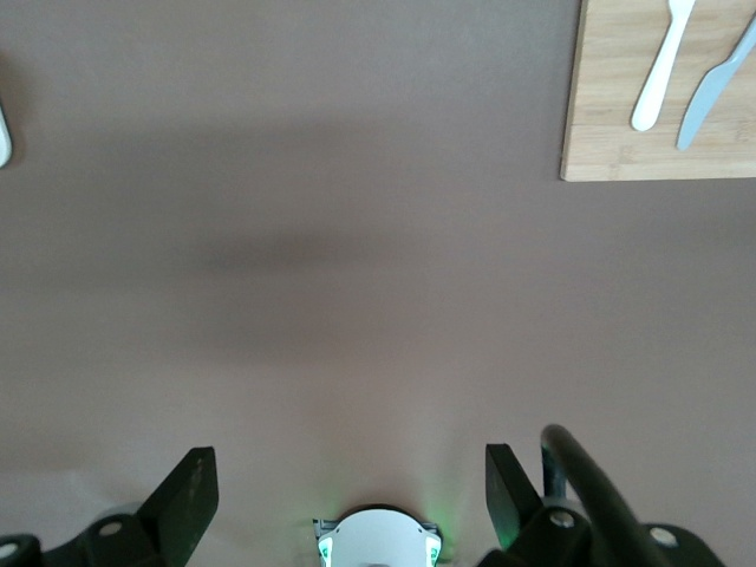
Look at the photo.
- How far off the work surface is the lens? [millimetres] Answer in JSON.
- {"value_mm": 480}
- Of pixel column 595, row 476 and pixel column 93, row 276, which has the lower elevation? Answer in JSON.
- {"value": "pixel column 93, row 276"}
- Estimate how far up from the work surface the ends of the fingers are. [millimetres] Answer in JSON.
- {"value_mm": 355}
